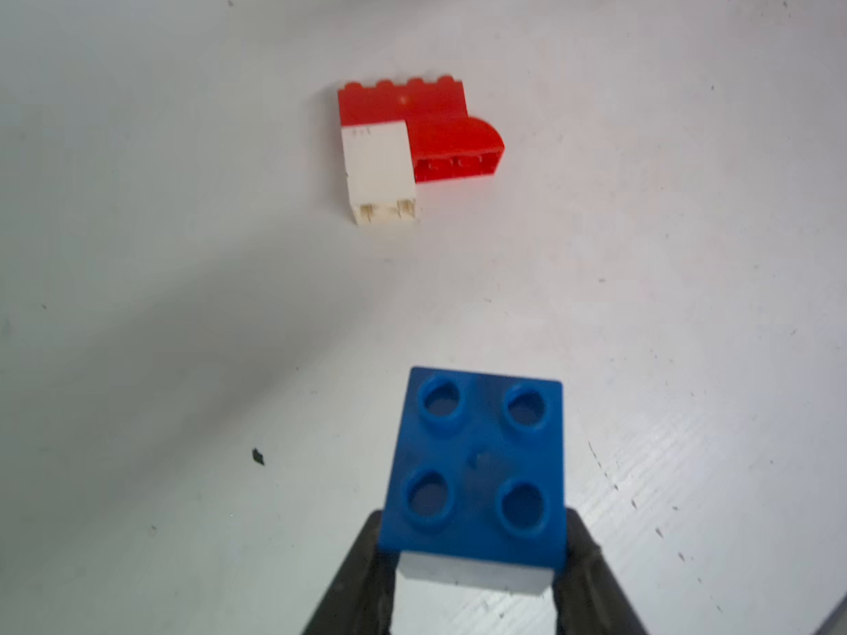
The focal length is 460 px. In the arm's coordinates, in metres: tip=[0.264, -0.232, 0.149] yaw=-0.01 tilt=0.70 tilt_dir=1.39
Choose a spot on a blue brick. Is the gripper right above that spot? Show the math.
Blue brick: at (477, 470)
Spot straight below the gripper: (476, 531)
Gap right in the picture: about -0.002 m
Gap up in the picture: about 0.013 m
Picture right, in the arm's axes = (cos(yaw), sin(yaw)) = (cos(-0.01), sin(-0.01)) = (1.000, -0.010)
Picture up, in the arm's axes = (-sin(yaw), cos(yaw)) = (0.010, 1.000)
Move = gap right * picture right + gap up * picture up = -0.002 * (1.000, -0.010) + 0.013 * (0.010, 1.000) = (-0.002, 0.013) m
New position = tip + move = (0.264, -0.232) + (-0.002, 0.013) = (0.262, -0.219) m
Distance to move = sqrt((-0.002)^2 + 0.013^2) = 0.013 m
Lined up (within 0.02 m)? 0.013 < 0.02, so yes
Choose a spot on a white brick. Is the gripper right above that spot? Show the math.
White brick: at (381, 169)
Spot straight below the gripper: (476, 531)
Gap right in the picture: about -0.030 m
Gap up in the picture: about 0.121 m
Picture right, in the arm's axes = (cos(yaw), sin(yaw)) = (cos(-0.01), sin(-0.01)) = (1.000, -0.010)
Picture up, in the arm's axes = (-sin(yaw), cos(yaw)) = (0.010, 1.000)
Move = gap right * picture right + gap up * picture up = -0.030 * (1.000, -0.010) + 0.121 * (0.010, 1.000) = (-0.029, 0.121) m
New position = tip + move = (0.264, -0.232) + (-0.029, 0.121) = (0.235, -0.111) m
Distance to move = sqrt((-0.029)^2 + 0.121^2) = 0.124 m
Lined up (within 0.02 m)? 0.124 >= 0.02, so no
